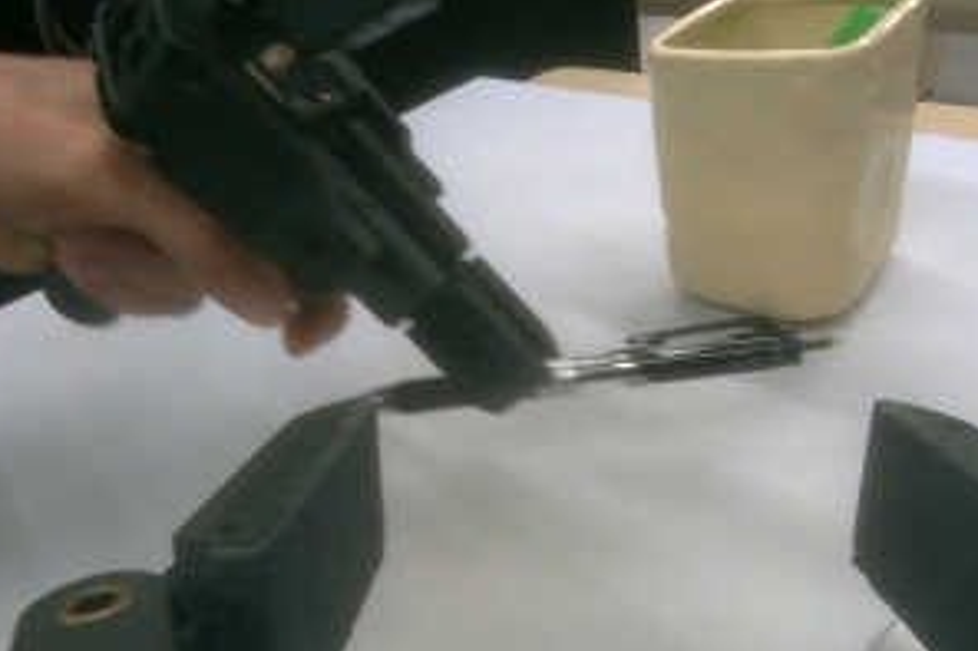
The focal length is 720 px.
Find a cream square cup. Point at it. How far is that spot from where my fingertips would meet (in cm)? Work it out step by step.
Where the fingertips would meet: pixel (610, 449), depth ≈ 11.2 cm
Cream square cup: pixel (781, 107), depth ≈ 23.9 cm
Ahead = object depth - fingertip depth = 23.9 - 11.2 = 12.7 cm
Right of the fingertips ≈ 6.8 cm
Down from the fingertips ≈ -10.5 cm
Distance = sqrt(ahead^2 + right^2 + down^2) = sqrt(12.7^2 + 6.8^2 + (-10.5)^2) = 17.8 cm
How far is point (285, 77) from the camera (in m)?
0.171
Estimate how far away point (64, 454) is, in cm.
32.4
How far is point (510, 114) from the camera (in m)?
0.557
